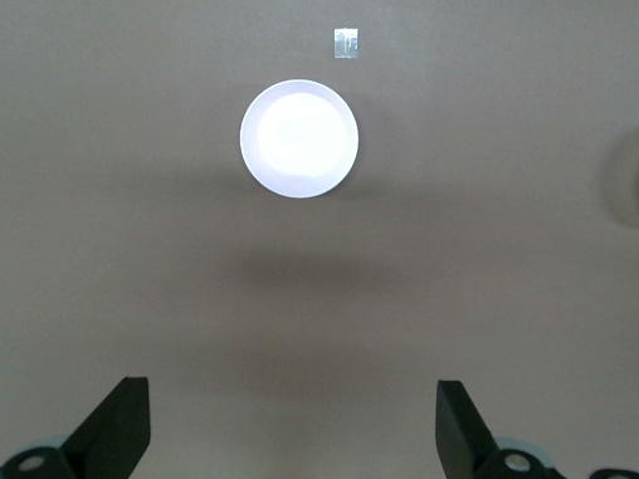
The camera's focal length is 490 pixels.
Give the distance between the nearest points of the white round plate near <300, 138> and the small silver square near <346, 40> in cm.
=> Approximately 3.2 cm.
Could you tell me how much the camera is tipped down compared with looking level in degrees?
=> Approximately 73°.
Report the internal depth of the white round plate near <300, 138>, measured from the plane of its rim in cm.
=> Approximately 1.5 cm.
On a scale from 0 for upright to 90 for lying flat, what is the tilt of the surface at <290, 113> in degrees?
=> Approximately 87°.
